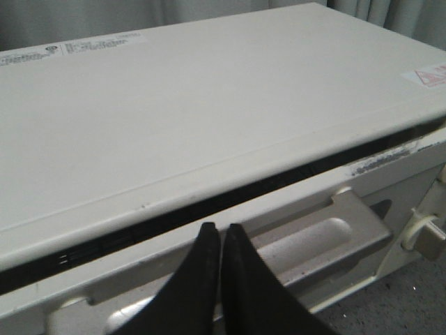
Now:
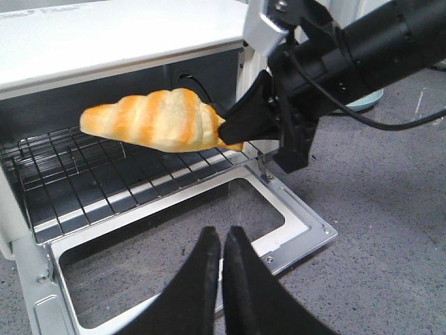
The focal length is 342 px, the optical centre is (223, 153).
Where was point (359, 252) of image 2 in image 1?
out of view
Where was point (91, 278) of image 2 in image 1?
out of view
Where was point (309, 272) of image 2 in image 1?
out of view
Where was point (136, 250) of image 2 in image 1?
out of view
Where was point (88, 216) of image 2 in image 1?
out of view
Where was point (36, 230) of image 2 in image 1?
out of view
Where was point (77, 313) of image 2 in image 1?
out of view
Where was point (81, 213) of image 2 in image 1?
out of view
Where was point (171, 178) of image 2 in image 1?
hidden
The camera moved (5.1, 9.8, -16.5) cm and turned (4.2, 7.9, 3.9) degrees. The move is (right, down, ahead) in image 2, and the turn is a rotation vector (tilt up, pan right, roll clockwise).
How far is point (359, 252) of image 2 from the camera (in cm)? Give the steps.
In image 1: out of view, so can't triangulate
Depth: about 37.8 cm
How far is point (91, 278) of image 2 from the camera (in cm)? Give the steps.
In image 1: out of view, so can't triangulate
Depth: about 35.0 cm
